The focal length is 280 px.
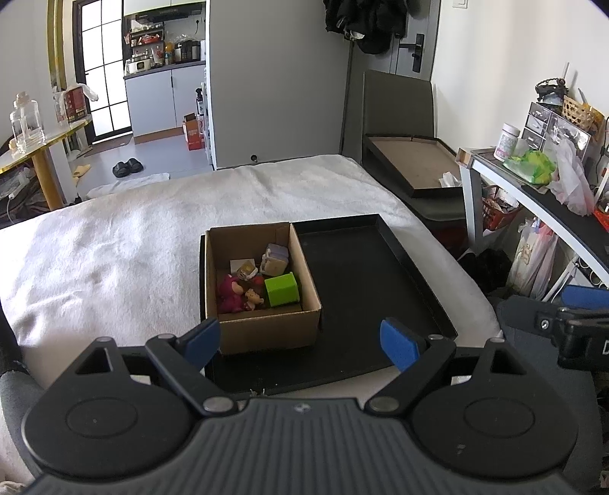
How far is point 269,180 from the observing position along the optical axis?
843 millimetres

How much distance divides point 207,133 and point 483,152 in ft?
6.043

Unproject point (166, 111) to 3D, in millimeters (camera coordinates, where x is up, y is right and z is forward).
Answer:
(1415, -1345, 2357)

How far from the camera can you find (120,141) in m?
2.530

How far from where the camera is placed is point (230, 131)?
5.444 ft

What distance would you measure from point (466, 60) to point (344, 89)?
1.039 m

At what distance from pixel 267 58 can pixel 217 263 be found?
1.499m

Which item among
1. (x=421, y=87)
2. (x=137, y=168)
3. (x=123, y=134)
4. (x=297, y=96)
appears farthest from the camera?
(x=123, y=134)

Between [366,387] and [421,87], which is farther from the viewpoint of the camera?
[421,87]

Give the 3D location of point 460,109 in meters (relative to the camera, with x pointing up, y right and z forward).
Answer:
(0.601, 0.672, 0.944)

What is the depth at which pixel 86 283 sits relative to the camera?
48.7 centimetres

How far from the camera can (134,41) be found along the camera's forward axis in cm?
196.9

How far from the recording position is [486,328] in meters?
0.453

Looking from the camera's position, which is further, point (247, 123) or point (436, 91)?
point (247, 123)

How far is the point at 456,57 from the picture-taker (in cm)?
84.2

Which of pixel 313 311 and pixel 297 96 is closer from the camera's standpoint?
pixel 313 311

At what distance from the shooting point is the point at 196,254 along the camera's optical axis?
0.572 m

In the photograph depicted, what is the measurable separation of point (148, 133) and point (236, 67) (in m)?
1.577

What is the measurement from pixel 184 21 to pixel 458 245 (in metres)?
3.253

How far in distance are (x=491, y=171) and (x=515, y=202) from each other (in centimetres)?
39.9

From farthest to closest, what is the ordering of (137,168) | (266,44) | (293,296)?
(137,168) → (266,44) → (293,296)

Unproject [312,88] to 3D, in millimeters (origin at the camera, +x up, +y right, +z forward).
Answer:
(1079, 76, 1643)

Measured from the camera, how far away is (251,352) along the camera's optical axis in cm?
40.7
